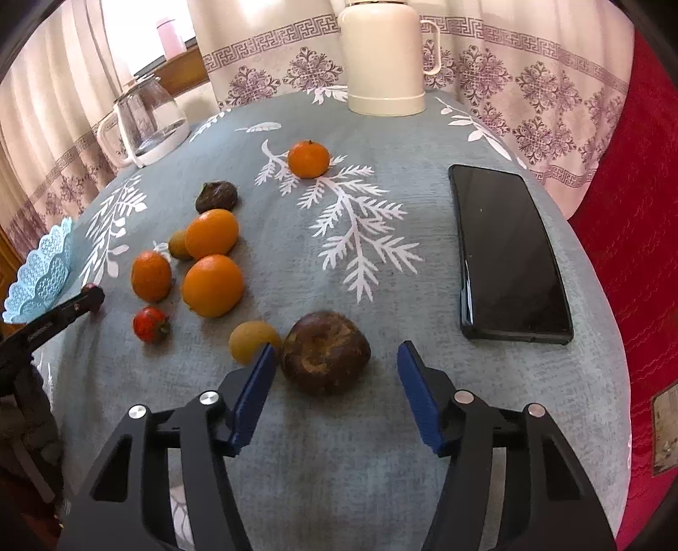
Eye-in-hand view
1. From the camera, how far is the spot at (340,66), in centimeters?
43.5cm.
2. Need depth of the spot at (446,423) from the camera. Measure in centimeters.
6.7cm.
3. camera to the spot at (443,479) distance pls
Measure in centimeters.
8.3cm.
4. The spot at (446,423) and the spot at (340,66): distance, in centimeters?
63.5cm.
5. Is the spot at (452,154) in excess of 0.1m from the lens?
Yes.
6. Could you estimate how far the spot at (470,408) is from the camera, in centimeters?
6.7cm.
